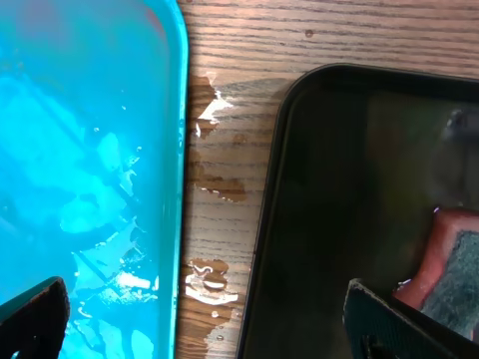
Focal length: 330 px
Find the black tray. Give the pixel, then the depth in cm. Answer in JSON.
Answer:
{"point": [337, 200], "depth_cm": 18.8}
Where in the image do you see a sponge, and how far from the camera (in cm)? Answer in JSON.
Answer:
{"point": [472, 269], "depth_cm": 16.2}
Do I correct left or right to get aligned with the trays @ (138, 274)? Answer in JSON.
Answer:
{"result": "left"}
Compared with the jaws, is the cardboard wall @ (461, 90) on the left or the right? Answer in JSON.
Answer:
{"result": null}
